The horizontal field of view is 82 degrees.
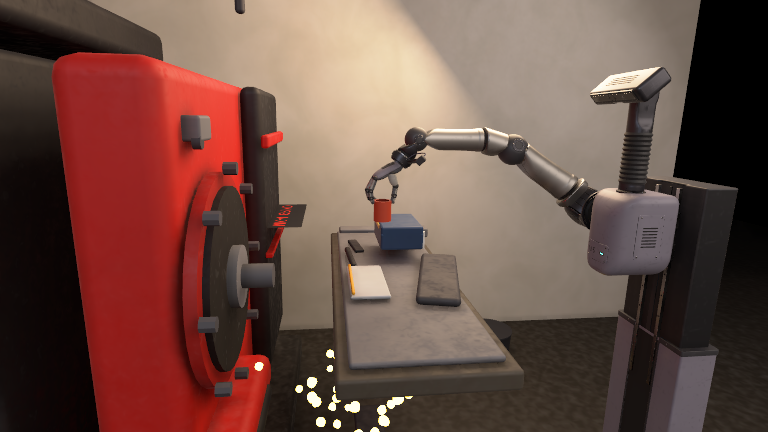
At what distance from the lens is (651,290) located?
1.250 meters

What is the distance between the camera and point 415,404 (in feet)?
7.326

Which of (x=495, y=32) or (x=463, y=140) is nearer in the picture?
(x=463, y=140)

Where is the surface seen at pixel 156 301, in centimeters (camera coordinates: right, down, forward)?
(-50.1, 18.8, 97.8)

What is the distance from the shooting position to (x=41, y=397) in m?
1.185

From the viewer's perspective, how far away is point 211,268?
40.84 inches

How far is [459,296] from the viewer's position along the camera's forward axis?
1284mm

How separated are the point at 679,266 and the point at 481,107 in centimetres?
187.5

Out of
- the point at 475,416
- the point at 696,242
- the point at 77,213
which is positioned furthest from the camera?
the point at 475,416

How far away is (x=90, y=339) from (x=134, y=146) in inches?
17.65

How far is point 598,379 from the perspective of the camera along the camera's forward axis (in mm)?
2480

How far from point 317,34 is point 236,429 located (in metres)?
2.172

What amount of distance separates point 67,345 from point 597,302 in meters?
3.164

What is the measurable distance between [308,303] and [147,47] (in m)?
1.784

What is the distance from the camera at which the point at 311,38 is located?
103.09 inches

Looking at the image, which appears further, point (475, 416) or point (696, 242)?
point (475, 416)

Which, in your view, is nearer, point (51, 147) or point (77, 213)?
point (77, 213)

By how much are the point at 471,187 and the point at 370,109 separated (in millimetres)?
834

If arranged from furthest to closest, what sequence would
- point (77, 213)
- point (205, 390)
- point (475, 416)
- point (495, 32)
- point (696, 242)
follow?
point (495, 32)
point (475, 416)
point (205, 390)
point (696, 242)
point (77, 213)

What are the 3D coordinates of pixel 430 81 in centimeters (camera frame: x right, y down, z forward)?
(28.9, -83.5, 275.7)

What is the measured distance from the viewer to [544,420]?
83.90 inches

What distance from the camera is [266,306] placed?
1855mm

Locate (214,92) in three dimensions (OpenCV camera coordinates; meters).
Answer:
(-0.499, -0.363, 1.307)
